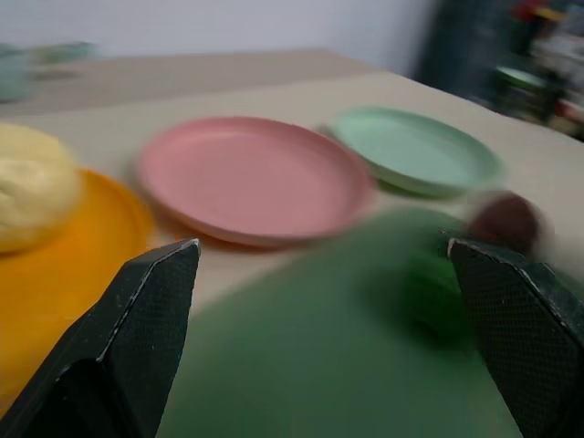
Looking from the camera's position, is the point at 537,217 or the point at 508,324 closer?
the point at 508,324

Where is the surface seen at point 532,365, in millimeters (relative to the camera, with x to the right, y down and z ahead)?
(45, 27, 68)

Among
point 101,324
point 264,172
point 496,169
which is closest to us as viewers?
point 101,324

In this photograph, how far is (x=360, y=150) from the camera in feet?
1.363

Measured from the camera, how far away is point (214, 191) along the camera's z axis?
0.301 meters

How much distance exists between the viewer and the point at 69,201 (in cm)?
20.6

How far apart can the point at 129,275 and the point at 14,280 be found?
17.7cm

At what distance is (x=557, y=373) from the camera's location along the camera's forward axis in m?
0.062

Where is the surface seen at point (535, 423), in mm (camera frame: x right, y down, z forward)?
(45, 38, 66)

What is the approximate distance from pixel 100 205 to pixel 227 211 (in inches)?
3.48

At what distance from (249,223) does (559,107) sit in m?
1.107

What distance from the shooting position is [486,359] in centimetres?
8.2

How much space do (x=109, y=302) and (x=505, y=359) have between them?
8.0 cm

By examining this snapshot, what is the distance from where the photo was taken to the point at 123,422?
0.062m

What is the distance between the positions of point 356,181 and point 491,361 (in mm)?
260

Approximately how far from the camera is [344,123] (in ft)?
1.501

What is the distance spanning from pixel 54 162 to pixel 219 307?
4.81 inches

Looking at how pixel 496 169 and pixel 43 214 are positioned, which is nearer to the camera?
pixel 43 214

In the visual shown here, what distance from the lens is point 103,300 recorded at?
66mm

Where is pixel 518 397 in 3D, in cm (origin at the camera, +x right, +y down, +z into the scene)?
(4.5, 3.5, 7.1)

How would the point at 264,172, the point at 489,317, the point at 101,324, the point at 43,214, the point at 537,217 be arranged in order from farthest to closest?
the point at 264,172, the point at 537,217, the point at 43,214, the point at 489,317, the point at 101,324

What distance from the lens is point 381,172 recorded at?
1.164ft

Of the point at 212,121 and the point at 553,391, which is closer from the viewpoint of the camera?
the point at 553,391
